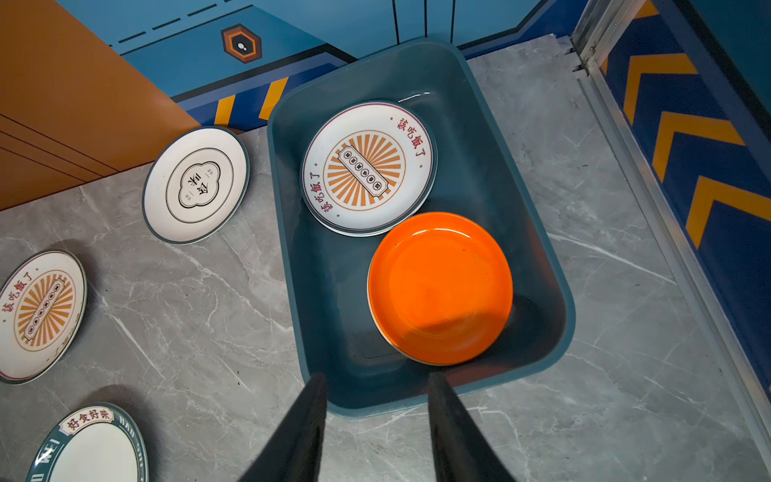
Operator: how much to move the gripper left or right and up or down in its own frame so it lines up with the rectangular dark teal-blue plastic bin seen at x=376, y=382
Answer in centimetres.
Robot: left 0.3 cm and down 17.4 cm
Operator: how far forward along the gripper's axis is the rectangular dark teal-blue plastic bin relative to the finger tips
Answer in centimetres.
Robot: 13.2 cm
